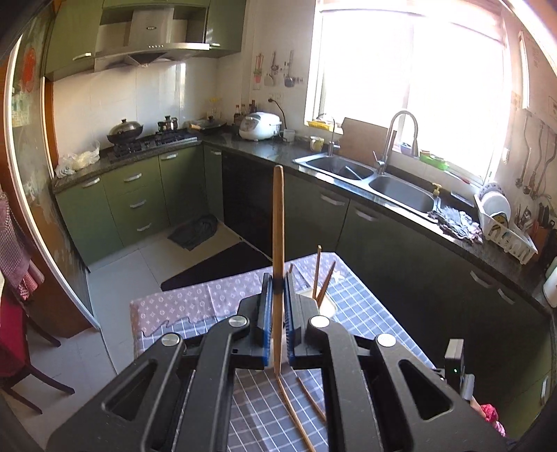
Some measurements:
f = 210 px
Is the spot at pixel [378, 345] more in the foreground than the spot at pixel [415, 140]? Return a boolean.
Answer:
true
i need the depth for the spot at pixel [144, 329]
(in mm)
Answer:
389 mm
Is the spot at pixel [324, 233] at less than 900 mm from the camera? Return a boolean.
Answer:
false
